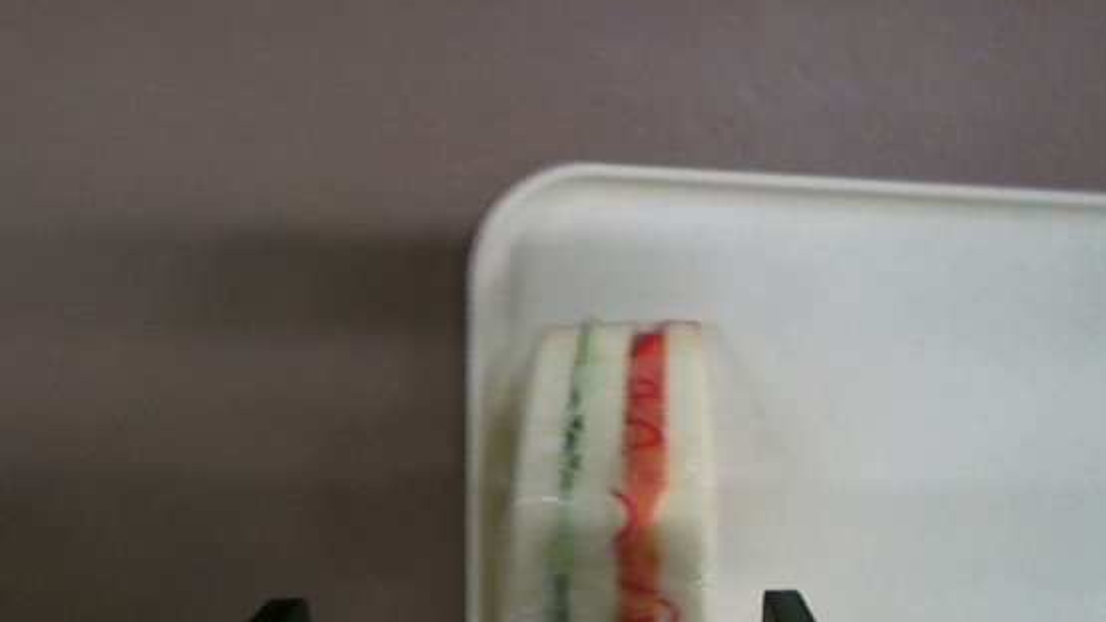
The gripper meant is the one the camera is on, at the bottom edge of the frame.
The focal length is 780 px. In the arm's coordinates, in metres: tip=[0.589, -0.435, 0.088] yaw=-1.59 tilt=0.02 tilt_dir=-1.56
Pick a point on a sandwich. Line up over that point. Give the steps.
Sandwich: pixel (608, 535)
Where the gripper would land: (589, 557)
Gap right in the image ≈ 0.004 m
Gap up in the image ≈ 0.005 m
Image right, in the arm's axes = (cos(yaw), sin(yaw)) = (cos(-1.59), sin(-1.59)) = (-0.019, -1.000)
Image up, in the arm's axes = (-sin(yaw), cos(yaw)) = (1.000, -0.019)
Move = gap right × image right + gap up × image up = 0.004 × (-0.019, -1.000) + 0.005 × (1.000, -0.019) = (0.005, -0.004) m
Target = tip + move = (0.589, -0.435) + (0.005, -0.004) = (0.594, -0.439) m
Length of the move = √(0.005² + (-0.004)²) = 0.006 m
Lined up already (within 0.02 m)? 0.006 < 0.02, so yes
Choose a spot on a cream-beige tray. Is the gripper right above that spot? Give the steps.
Cream-beige tray: pixel (997, 415)
Where the gripper would land: (589, 557)
Gap right in the image ≈ 0.128 m
Gap up in the image ≈ 0.015 m
Image right, in the arm's axes = (cos(yaw), sin(yaw)) = (cos(-1.59), sin(-1.59)) = (-0.019, -1.000)
Image up, in the arm's axes = (-sin(yaw), cos(yaw)) = (1.000, -0.019)
Move = gap right × image right + gap up × image up = 0.128 × (-0.019, -1.000) + 0.015 × (1.000, -0.019) = (0.013, -0.128) m
Target = tip + move = (0.589, -0.435) + (0.013, -0.128) = (0.602, -0.563) m
Length of the move = √(0.013² + (-0.128)²) = 0.129 m
Lined up (within 0.02 m)? 0.129 ≥ 0.02, so no
